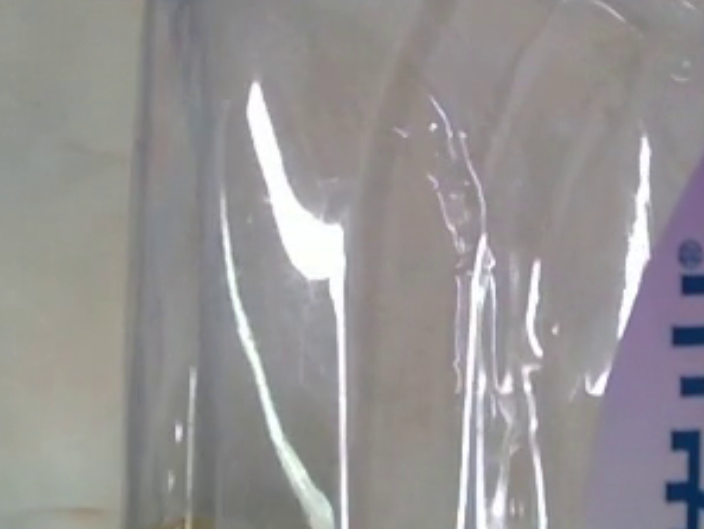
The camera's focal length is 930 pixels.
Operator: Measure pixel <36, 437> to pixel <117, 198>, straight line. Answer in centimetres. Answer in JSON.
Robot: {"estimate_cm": 7.6}
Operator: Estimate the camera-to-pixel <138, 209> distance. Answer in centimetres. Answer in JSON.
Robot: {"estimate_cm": 29.5}
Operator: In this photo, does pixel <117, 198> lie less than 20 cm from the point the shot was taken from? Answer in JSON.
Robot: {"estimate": false}
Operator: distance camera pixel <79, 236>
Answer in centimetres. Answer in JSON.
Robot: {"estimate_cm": 30.6}
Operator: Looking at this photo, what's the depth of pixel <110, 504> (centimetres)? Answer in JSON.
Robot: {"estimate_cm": 26.4}
